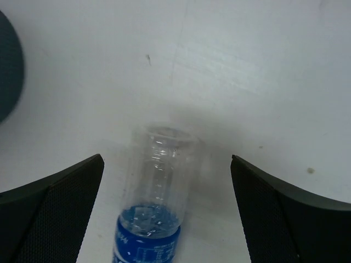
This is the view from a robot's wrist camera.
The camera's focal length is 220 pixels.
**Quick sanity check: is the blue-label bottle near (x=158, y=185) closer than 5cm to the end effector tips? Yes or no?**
no

